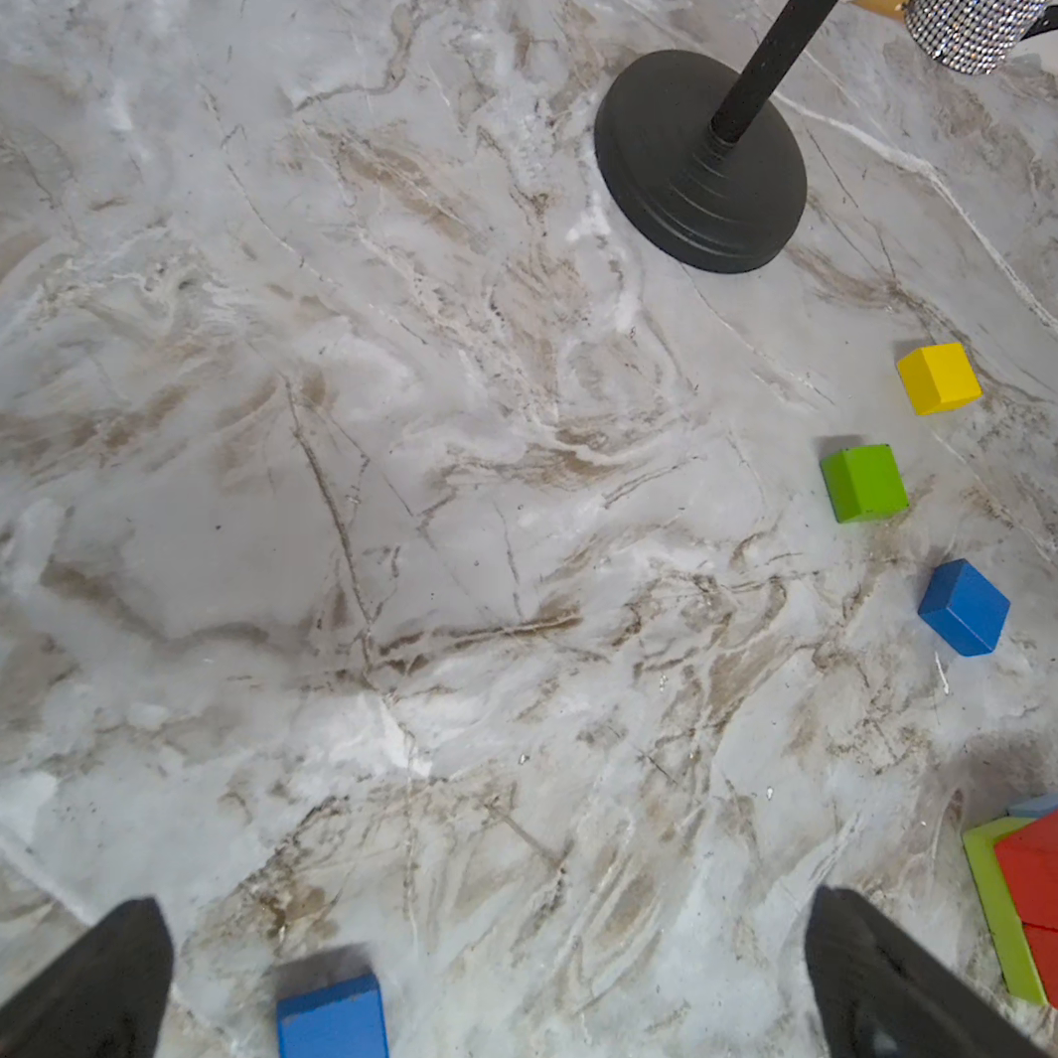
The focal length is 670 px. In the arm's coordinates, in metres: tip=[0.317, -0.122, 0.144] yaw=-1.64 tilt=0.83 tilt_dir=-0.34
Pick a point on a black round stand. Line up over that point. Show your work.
Black round stand: at (696, 167)
Going straight down, the gripper lands at: (364, 865)
Offset right in the image ≈ 0.137 m
Offset up in the image ≈ 0.285 m
Image right, in the arm's axes = (cos(yaw), sin(yaw)) = (cos(-1.64), sin(-1.64)) = (-0.069, -0.998)
Image up, in the arm's axes = (-sin(yaw), cos(yaw)) = (0.998, -0.069)
Move = offset right × image right + offset up × image up = 0.137 × (-0.069, -0.998) + 0.285 × (0.998, -0.069) = (0.275, -0.156) m
Goal = tip + move = (0.317, -0.122) + (0.275, -0.156) = (0.592, -0.278) m
Distance to move = √(0.275² + (-0.156)²) = 0.316 m
Already lined up (within 0.02 m)? 0.316 ≥ 0.02, so no
